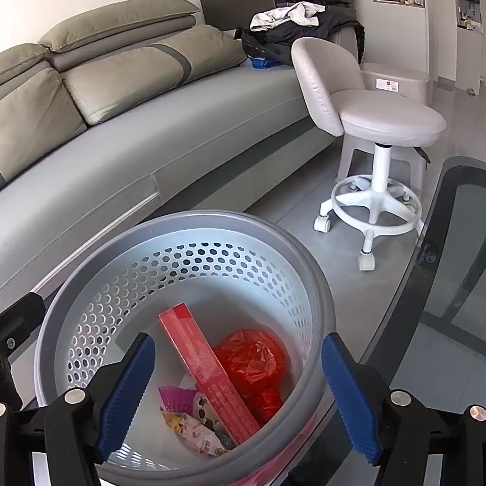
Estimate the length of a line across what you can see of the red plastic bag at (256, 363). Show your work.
Physical size ≈ 8.7 cm
Opposite edges: (236, 331), (271, 387)
Size in the image = √((271 - 236)² + (387 - 331)²) = 66 px
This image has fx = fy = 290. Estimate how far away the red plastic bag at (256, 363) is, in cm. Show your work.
Distance from the camera = focal length × physical size / size in the image = 290 × 8.7 / 66 = 38.2 cm
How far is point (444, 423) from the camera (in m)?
0.060
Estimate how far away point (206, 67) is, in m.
0.954
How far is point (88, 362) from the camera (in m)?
0.277
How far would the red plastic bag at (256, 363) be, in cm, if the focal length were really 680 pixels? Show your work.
Distance from the camera = focal length × physical size / size in the image = 680 × 8.7 / 66 = 89.6 cm
